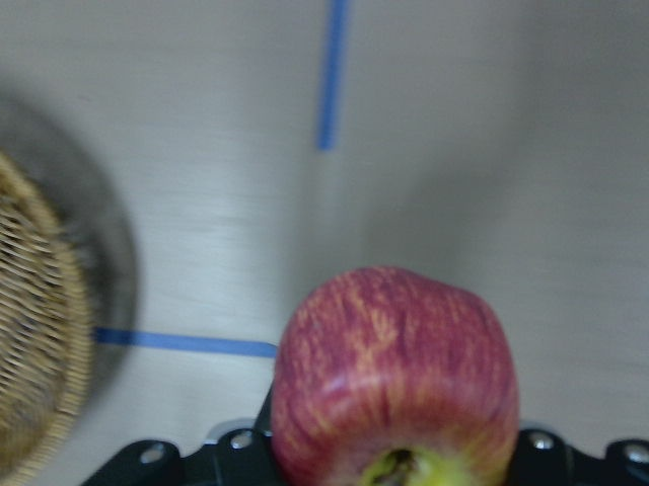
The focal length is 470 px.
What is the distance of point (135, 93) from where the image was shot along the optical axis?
0.796ft

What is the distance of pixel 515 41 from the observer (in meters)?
0.225

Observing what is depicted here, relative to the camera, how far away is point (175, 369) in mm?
268

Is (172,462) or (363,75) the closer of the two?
(172,462)

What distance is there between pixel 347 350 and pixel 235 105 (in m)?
0.173

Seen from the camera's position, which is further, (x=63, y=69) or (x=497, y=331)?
(x=63, y=69)

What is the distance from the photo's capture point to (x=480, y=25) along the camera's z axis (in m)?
0.225

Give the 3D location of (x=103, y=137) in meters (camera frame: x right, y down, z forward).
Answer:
(-0.119, -0.056, 0.247)

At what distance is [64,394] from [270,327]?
4.87 inches

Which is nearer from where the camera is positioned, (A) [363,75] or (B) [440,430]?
(B) [440,430]

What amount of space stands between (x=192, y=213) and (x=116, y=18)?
4.12 inches

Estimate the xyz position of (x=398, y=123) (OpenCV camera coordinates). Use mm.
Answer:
(35, -60, 236)

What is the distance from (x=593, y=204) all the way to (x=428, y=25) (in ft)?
0.399

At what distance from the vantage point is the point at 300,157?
0.795 ft

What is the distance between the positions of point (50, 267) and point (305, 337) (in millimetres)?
211

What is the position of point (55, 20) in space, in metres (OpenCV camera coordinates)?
(-0.140, -0.113, 0.238)

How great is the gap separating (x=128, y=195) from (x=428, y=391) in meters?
0.207

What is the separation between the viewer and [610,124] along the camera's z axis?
0.230m

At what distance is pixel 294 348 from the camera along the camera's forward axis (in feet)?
0.371

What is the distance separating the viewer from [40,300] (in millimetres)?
264

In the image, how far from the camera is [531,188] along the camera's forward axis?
237 millimetres
